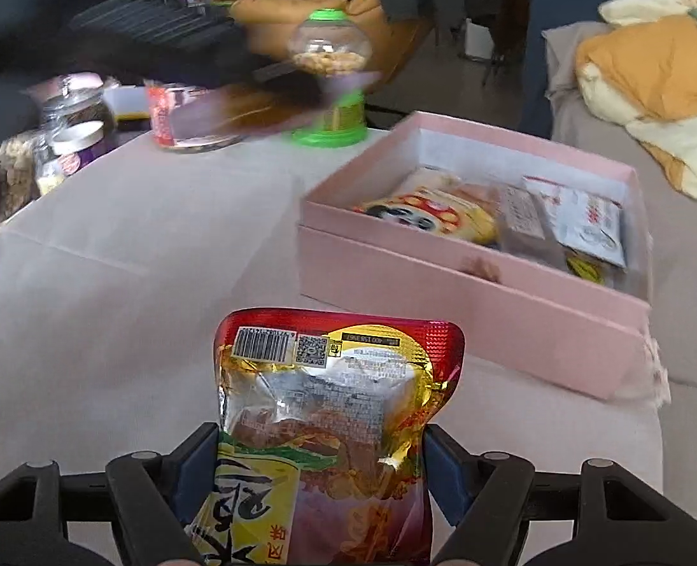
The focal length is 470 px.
**Estimate how far the point at (72, 442) lies from the point at (489, 111) in the physical scene. (in centimetres)**
The segment joining the point at (489, 111) and the point at (72, 442) has a length of 251.6 centimeters.

**Distance of the point at (414, 202) from the lens (centimetres)?**
The distance between the lens and the point at (414, 202) is 29.6 centimeters.

**Which is farther away in this picture, the point at (489, 111) or the point at (87, 244)?**
From the camera's viewpoint, the farther of the point at (489, 111) and the point at (87, 244) is the point at (489, 111).

**Give the depth of the point at (163, 472) relative to the camera. (in centimetres)**
The z-distance from the camera to the point at (163, 472) is 8.9 centimeters.

**What distance is the point at (72, 442) from the camera at (centimetres)?**
The estimated depth of the point at (72, 442) from the camera is 20.4 centimeters.

**The point at (408, 15) is how far from the camera (centimetres)?**
The depth at the point at (408, 15) is 128.5 centimeters.

**is the point at (255, 516) closer than 16 centimeters to the camera
Answer yes or no.**
yes

**Report the point-to-point distance between the point at (163, 472) and the point at (255, 516). (in centimetres)**
Taking depth into account, the point at (163, 472) and the point at (255, 516) are 2.7 centimeters apart.

